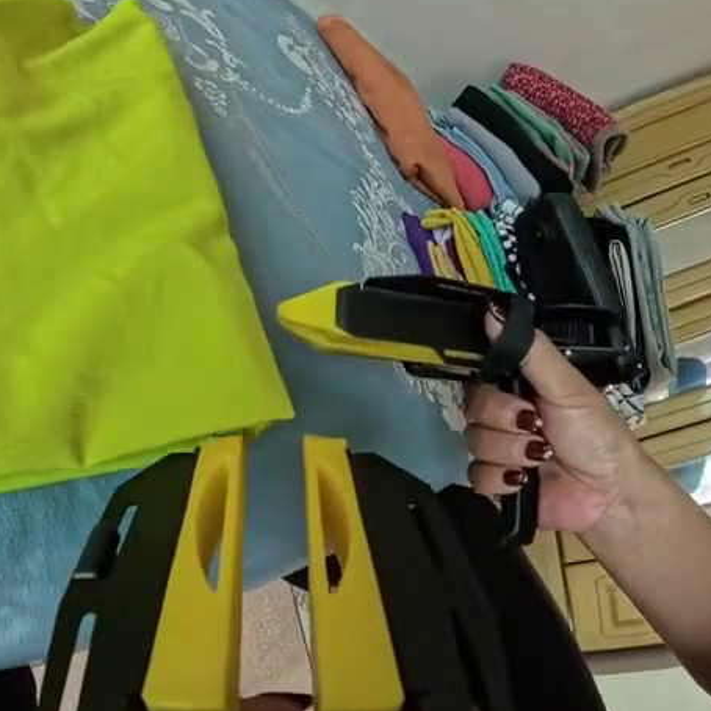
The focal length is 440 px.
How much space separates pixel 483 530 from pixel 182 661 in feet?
1.79

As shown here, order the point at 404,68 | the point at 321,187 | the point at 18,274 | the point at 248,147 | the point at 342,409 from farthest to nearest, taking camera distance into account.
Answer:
1. the point at 404,68
2. the point at 321,187
3. the point at 248,147
4. the point at 342,409
5. the point at 18,274

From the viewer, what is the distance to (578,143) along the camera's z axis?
4.603 feet

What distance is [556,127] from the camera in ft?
4.68

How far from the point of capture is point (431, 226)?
892 mm

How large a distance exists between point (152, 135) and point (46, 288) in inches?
6.44

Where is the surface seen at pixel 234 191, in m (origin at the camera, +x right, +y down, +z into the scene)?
(-0.124, -0.182, 0.459)

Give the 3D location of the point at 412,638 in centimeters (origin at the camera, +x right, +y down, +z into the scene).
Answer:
(1.2, 4.8, 6.6)

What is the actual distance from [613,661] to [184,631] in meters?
2.25

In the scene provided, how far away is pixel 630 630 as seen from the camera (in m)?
1.51

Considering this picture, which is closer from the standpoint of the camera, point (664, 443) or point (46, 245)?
point (46, 245)

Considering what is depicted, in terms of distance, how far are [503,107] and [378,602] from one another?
5.886ft

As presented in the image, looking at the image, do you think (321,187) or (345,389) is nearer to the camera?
(345,389)

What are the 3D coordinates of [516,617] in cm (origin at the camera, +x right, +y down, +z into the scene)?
(20.9, 30.2, 45.8)

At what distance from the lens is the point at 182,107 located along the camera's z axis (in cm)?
33.7

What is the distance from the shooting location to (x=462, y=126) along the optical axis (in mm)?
1522

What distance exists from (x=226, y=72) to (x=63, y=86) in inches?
15.47

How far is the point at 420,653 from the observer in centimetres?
6.3

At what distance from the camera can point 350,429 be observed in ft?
1.41

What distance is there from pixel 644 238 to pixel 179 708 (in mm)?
1513

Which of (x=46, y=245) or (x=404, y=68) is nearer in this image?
(x=46, y=245)

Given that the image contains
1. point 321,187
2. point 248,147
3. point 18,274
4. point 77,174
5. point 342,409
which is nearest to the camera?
point 18,274

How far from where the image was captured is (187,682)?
5.2 cm
